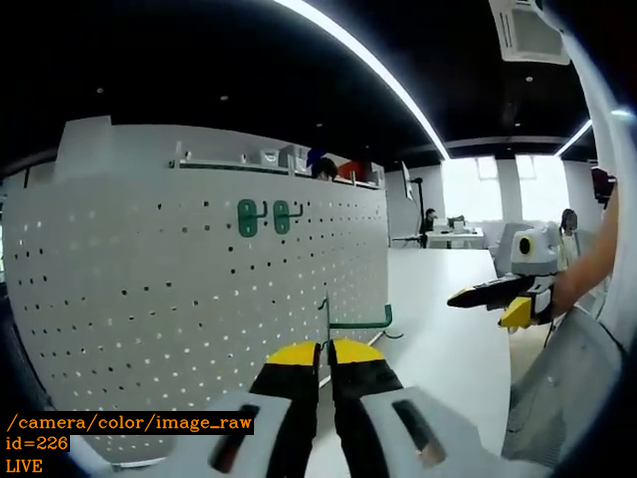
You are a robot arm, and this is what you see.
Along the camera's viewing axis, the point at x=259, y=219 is 0.250 metres out.
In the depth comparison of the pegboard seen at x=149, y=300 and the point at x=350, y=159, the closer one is the pegboard seen at x=149, y=300.
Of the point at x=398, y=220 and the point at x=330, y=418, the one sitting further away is the point at x=398, y=220.
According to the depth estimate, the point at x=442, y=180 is 4.678 metres from the camera.
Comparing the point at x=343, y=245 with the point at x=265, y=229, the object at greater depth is the point at x=343, y=245.
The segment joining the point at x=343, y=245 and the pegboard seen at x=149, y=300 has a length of 0.314 metres.
